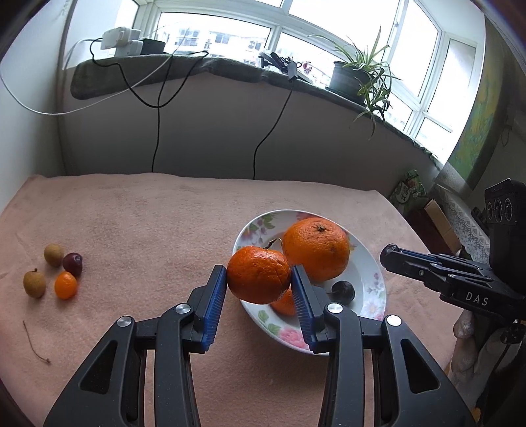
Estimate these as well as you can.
How much is the width of the oval orange fruit seen at (258, 273), in metres?
0.037 meters.
Guess how far the oval orange fruit seen at (258, 273) is from the lens. I need it in metres.
0.107 meters.
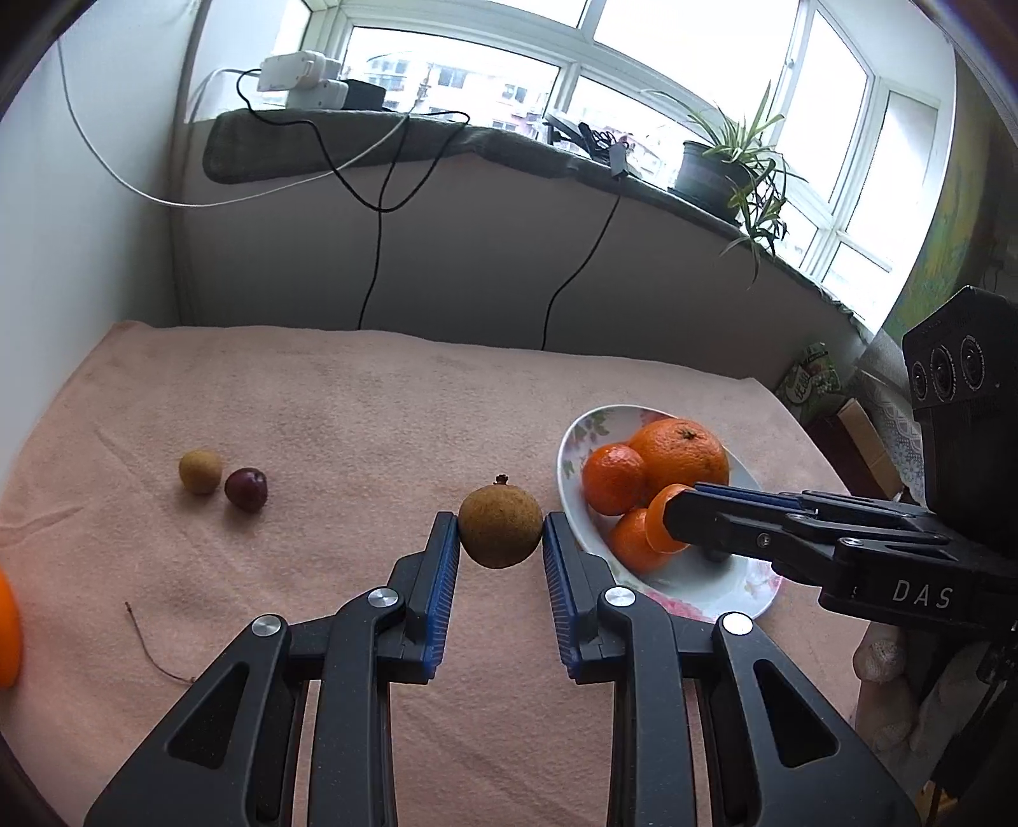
How much is the width of the brown kiwi seen at (500, 518), in metres?
0.026 meters.
Guess how far the plate is from the lens. I need it in metres.
0.200 meters.
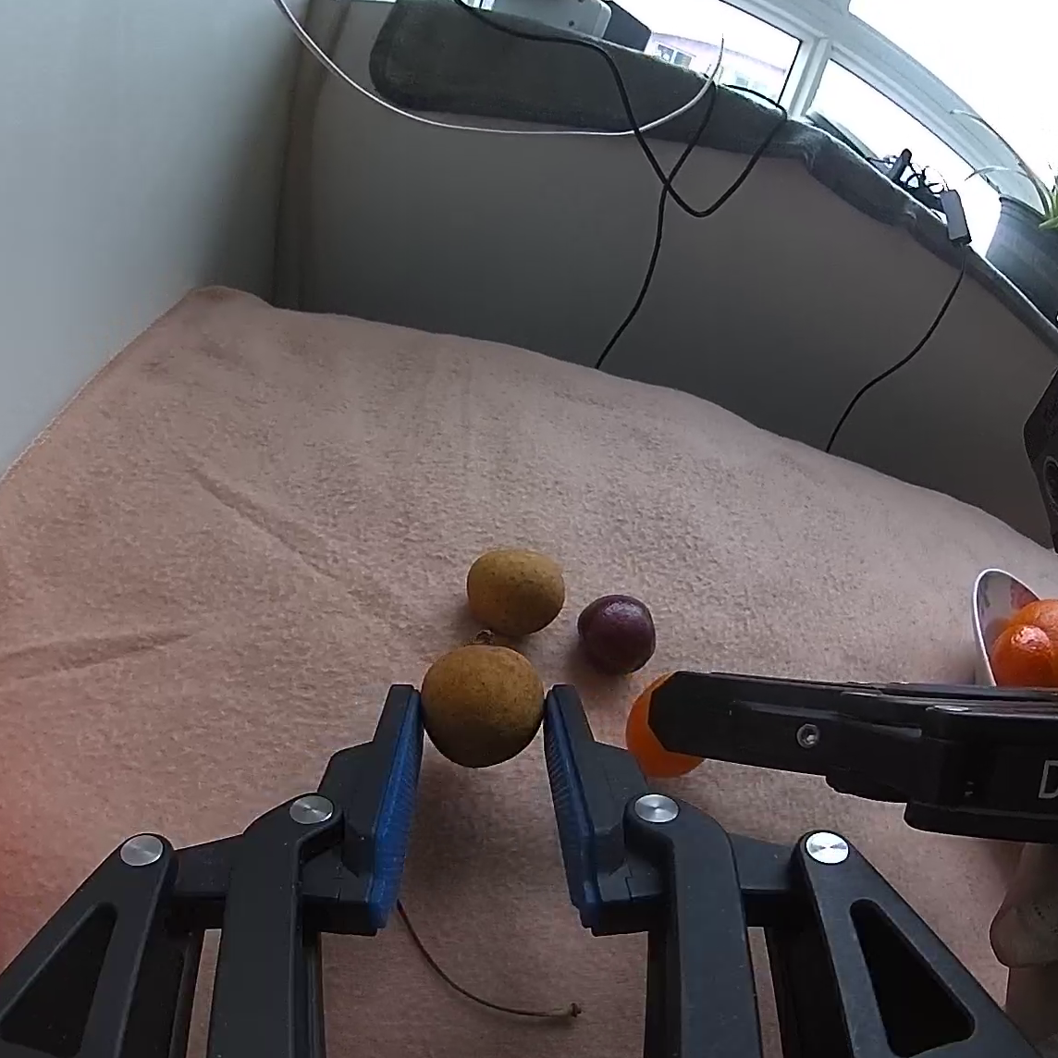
How much is the width of the round speckled brown longan seen at (482, 694), in metres?
0.024 meters.
Guess how far the peach cloth is from the lens. I need it in metres.
0.145 meters.
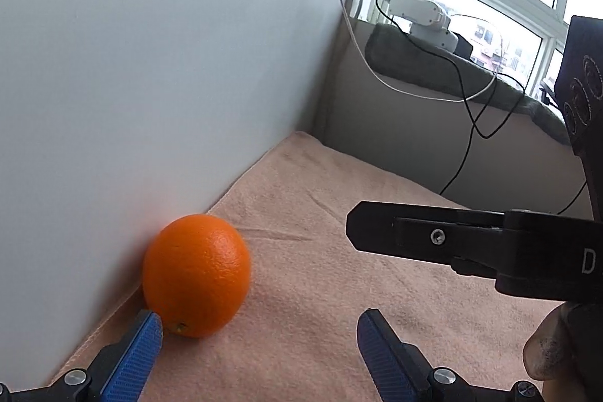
How much is the width of the large orange, in metres?
0.061 meters.
Guess how far the large orange is from the lens. I need it in metres.
0.158 meters.
